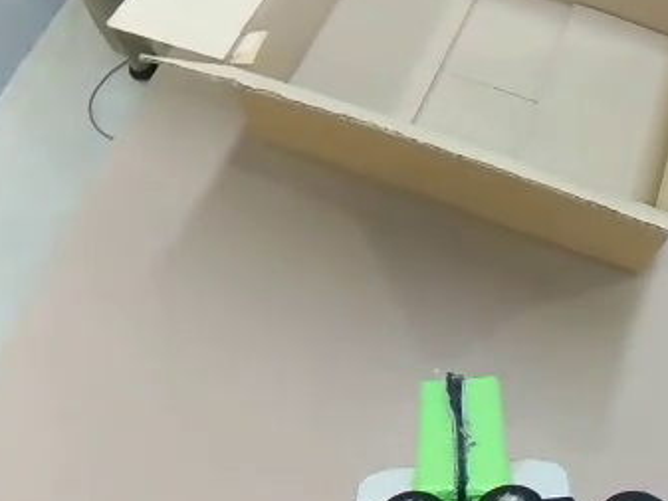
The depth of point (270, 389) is 0.546 m.
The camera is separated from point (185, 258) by 0.595 m.
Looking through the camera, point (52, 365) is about 0.573 m away.
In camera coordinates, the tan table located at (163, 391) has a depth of 0.555 m.
